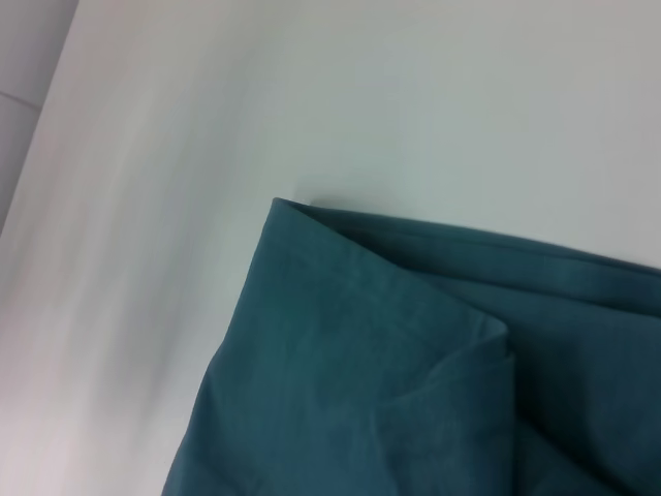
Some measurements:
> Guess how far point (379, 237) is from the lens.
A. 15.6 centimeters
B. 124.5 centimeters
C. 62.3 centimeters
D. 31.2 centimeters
D. 31.2 centimeters
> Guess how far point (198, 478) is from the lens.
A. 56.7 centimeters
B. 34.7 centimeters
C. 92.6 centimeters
B. 34.7 centimeters
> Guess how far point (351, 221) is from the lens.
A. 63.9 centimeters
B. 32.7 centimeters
B. 32.7 centimeters
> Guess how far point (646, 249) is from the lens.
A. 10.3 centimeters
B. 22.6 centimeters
B. 22.6 centimeters
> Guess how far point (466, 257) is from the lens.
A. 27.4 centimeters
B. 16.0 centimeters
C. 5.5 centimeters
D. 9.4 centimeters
A. 27.4 centimeters
